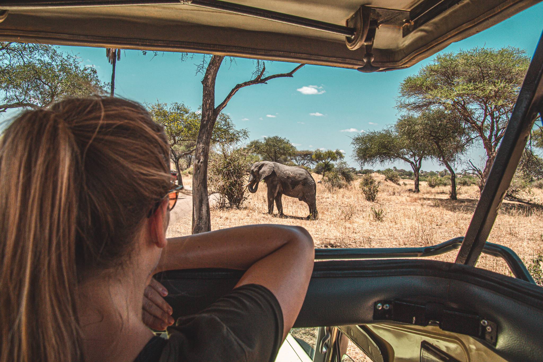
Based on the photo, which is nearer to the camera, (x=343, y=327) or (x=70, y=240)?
(x=70, y=240)

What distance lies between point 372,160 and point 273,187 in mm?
11875

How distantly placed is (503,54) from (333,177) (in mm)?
7376

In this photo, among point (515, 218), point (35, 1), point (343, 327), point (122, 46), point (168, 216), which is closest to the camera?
point (168, 216)

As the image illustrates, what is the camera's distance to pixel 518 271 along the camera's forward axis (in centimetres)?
104

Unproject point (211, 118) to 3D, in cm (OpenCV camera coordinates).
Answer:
(-87, -91, 481)

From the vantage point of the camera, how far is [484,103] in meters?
8.76

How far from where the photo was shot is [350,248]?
1201 millimetres

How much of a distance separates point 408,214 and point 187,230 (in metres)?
5.59

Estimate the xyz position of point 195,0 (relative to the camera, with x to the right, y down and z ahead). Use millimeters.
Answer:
(-205, -486, 891)

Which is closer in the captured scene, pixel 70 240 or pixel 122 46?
pixel 70 240

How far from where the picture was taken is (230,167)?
27.2ft

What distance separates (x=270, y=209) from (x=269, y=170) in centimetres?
95

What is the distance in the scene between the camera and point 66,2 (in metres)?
0.86

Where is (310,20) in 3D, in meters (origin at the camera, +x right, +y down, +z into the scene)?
(0.12, -0.49, 1.01)

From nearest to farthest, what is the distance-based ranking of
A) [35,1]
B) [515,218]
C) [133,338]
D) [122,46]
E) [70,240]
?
[70,240], [133,338], [35,1], [122,46], [515,218]

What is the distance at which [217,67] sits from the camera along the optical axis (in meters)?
4.65

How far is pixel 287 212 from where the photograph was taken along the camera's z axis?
8.82 meters

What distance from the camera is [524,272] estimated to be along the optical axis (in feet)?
3.38

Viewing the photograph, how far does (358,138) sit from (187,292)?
19330 mm

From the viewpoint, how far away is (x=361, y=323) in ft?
3.36

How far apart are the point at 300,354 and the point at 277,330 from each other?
3.56 ft

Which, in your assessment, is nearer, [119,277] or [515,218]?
[119,277]
